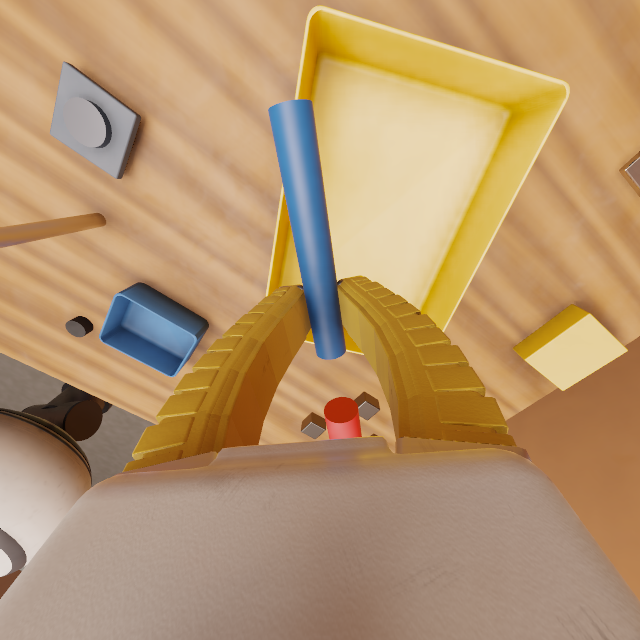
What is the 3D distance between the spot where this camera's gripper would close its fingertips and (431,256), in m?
0.22

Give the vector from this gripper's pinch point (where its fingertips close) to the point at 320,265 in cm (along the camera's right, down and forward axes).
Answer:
(-0.2, -1.9, -2.7)

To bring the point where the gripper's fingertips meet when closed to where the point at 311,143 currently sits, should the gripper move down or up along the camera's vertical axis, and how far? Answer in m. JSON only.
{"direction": "up", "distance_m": 0.068}

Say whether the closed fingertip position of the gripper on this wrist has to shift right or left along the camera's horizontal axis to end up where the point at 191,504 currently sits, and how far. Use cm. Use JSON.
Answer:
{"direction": "left", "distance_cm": 2.4}

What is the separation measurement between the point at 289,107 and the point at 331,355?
125 mm

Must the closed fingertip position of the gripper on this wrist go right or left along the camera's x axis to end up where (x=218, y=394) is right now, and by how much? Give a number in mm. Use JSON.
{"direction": "left", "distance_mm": 35}

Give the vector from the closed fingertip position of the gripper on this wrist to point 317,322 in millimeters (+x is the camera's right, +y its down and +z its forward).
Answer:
(-4, 11, -11)

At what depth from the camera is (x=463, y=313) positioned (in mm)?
366

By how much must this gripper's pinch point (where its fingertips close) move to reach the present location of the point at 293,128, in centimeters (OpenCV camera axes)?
(-1.4, -7.1, -5.5)

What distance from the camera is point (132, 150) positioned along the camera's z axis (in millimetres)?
293

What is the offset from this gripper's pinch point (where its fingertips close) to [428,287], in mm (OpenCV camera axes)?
(138, -32, 179)

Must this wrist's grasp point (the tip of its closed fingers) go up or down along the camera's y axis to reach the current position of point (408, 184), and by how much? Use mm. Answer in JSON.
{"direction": "up", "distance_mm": 138}

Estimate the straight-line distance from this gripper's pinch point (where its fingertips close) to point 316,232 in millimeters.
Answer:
48

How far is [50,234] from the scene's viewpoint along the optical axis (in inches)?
10.47

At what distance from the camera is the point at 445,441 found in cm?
5.6

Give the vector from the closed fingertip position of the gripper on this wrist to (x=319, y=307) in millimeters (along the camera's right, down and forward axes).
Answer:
(-3, 3, -16)

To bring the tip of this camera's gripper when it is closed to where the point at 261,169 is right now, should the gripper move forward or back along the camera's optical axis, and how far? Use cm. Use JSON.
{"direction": "forward", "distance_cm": 12.8}

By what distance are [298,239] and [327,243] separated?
15 mm

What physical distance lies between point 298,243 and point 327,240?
0.59 inches

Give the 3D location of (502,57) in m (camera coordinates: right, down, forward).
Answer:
(0.167, -0.240, 0.245)
